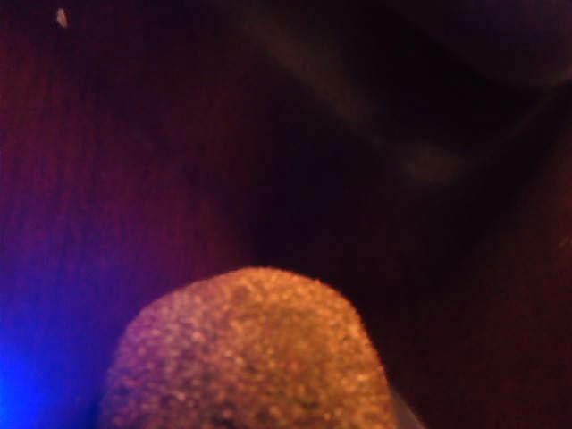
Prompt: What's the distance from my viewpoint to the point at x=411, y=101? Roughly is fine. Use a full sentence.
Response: The z-distance from the camera to the point at x=411, y=101 is 0.14 metres.

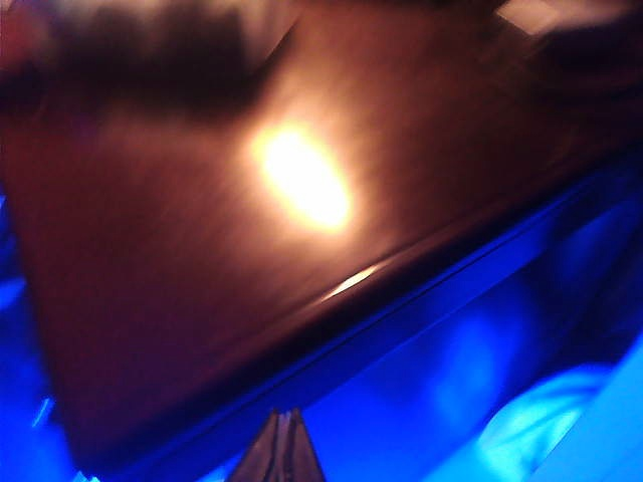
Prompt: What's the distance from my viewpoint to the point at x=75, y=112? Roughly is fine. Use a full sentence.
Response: The z-distance from the camera to the point at x=75, y=112 is 0.36 metres.

